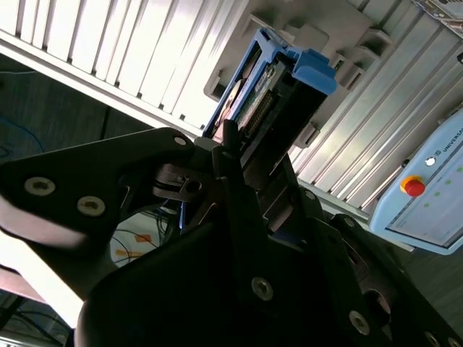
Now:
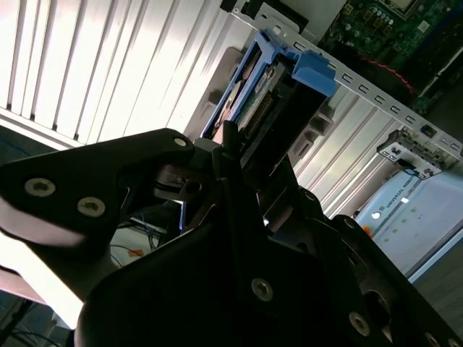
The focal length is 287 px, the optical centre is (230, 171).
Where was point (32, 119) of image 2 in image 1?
[44, 50]
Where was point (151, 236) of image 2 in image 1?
[160, 220]
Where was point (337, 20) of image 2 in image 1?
out of view
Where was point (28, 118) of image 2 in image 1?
[40, 48]
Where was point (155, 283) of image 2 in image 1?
on the gripper
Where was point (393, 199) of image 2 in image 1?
[452, 142]
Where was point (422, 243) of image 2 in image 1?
out of view
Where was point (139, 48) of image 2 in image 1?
out of view
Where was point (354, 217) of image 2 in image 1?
[402, 166]
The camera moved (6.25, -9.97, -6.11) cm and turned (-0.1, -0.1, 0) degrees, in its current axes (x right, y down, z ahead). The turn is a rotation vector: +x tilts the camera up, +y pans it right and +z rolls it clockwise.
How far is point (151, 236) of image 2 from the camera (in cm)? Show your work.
In image 1: (160, 220)
Lens distortion: small
With the camera's turn undone = (160, 220) rotated by (0.1, 0.1, 0) degrees = (161, 219)
Shift in y = 219 - 236 = -17 px
Pixels from centre = 219 - 171 = 48 px
Depth = (focal length * move down - pixels from centre * move ahead) / shift = (287 * (-9.97) - 48 * (-6.11)) / (-17) = (-2861.39 - (-293.28)) / (-17) = -2568.11 / (-17) = 151.1 cm
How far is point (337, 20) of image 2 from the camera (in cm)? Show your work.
In image 1: out of view, so can't triangulate
Depth: about 39.6 cm
